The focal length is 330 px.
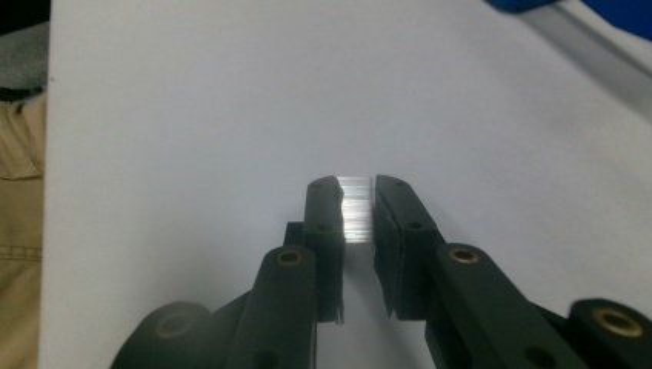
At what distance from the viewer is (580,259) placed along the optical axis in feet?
0.37

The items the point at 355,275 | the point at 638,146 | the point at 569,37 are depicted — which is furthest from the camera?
the point at 569,37

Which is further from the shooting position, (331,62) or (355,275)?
(331,62)

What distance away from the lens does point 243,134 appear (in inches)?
5.96

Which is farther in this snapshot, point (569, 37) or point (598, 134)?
point (569, 37)

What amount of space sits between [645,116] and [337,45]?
142 mm

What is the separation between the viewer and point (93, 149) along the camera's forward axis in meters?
0.15

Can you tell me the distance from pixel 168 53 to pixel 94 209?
0.10 m

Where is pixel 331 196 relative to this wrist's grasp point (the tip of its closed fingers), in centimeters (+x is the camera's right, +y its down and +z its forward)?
(-0.7, -0.5, -1.8)

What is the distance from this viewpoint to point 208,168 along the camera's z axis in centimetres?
14.3

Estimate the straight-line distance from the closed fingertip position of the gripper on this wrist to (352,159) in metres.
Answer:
0.03

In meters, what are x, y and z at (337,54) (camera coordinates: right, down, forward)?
(0.007, -0.069, 0.175)

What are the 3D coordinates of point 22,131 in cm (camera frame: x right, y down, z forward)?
(-25.3, -4.5, 27.7)

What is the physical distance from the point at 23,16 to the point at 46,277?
1.60m

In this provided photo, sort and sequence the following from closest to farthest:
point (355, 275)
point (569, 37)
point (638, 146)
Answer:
point (355, 275), point (638, 146), point (569, 37)

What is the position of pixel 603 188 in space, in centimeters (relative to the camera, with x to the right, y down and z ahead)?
(10.6, 0.1, 12.6)

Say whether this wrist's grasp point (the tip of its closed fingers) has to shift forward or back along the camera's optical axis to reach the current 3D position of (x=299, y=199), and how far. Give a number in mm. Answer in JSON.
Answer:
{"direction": "forward", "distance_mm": 20}

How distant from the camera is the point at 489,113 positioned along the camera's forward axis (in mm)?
148

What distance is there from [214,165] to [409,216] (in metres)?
0.09

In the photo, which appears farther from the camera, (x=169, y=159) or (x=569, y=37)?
(x=569, y=37)

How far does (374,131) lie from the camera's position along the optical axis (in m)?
0.15

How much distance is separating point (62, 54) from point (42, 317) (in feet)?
0.50

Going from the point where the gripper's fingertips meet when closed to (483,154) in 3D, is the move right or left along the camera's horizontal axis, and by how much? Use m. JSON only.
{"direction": "right", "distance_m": 0.057}

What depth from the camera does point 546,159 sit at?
0.13 m

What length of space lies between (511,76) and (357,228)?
0.387 feet

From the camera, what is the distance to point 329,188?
0.10m

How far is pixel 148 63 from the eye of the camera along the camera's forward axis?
0.18m
